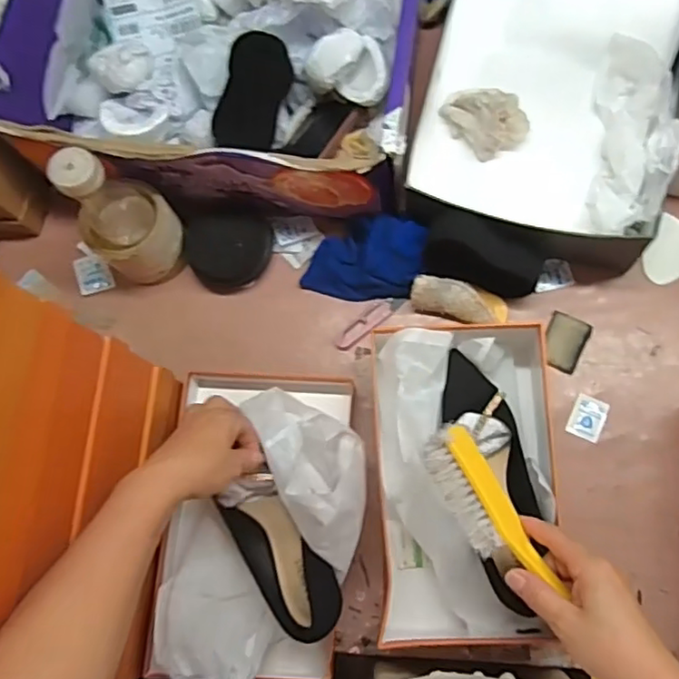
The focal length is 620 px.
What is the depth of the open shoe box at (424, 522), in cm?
60.2
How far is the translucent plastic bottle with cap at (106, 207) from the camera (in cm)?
61.2
